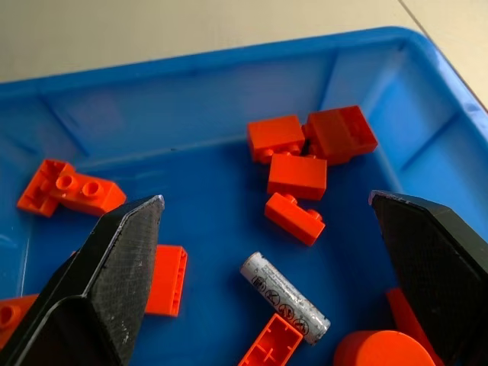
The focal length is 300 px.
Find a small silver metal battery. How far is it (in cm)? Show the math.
Position in the image: (287, 297)
Endpoints: (247, 260), (322, 335)
Size in pixels = √((322 - 247)² + (335 - 260)²) = 106 px
True size ≈ 4.7 cm
Depth = focal length · true size / size in pixels = 300 · 4.7 / 106 = 13.3 cm
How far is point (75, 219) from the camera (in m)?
0.173
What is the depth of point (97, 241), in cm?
6.6
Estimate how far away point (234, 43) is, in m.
0.227
